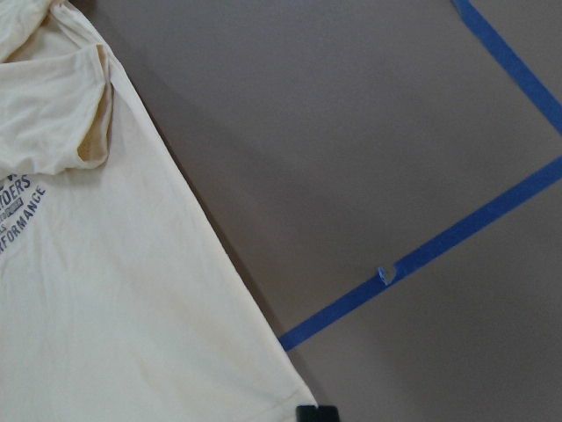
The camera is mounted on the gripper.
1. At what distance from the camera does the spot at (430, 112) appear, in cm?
~24.2 cm
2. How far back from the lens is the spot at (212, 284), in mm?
~235 mm
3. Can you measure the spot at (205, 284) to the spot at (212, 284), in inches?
~0.2 in
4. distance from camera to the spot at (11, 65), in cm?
~32.8 cm
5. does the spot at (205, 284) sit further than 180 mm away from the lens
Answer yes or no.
yes
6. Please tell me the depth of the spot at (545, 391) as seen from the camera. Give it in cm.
~21.3 cm
